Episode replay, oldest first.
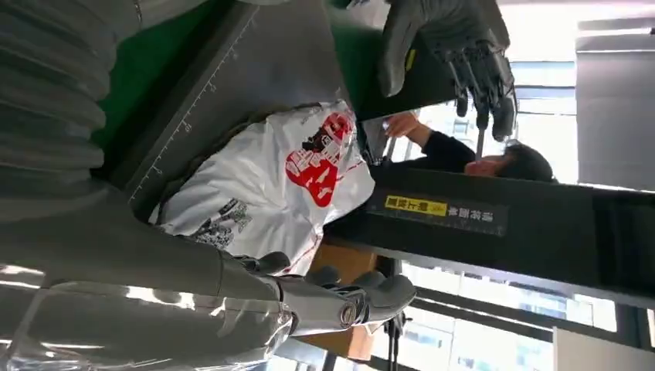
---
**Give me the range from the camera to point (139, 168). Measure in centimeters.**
Roughly 26.4 centimetres.

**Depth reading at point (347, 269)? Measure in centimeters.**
Roughly 67.1 centimetres.

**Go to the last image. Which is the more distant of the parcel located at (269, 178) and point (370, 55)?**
Point (370, 55).

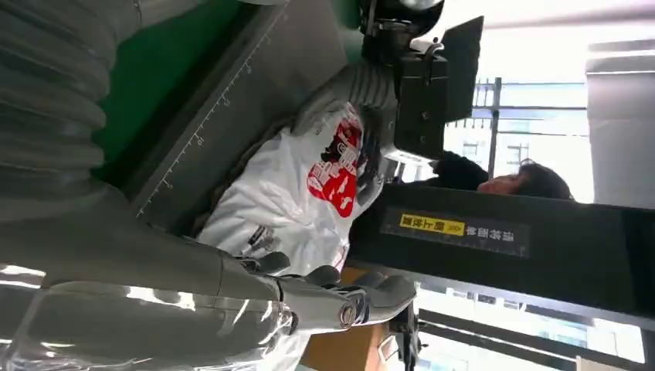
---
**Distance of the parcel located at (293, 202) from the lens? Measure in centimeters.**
Roughly 33.6 centimetres.

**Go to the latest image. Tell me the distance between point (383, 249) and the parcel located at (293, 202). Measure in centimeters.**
Roughly 22.2 centimetres.

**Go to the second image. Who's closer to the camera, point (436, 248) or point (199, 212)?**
Point (199, 212).

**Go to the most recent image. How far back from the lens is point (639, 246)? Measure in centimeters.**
Roughly 38.9 centimetres.

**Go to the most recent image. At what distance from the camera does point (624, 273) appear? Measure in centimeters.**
Roughly 37.8 centimetres.

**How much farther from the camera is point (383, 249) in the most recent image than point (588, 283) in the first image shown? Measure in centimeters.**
12.0 centimetres.

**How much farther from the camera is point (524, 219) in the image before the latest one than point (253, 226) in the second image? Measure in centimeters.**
15.3 centimetres.

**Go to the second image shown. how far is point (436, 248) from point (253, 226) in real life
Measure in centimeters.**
Roughly 28.8 centimetres.

